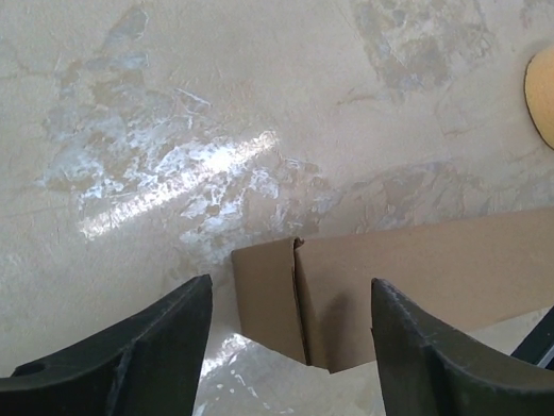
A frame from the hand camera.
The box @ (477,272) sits 19 centimeters from the camera.
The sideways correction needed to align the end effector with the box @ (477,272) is 9 centimeters to the right.
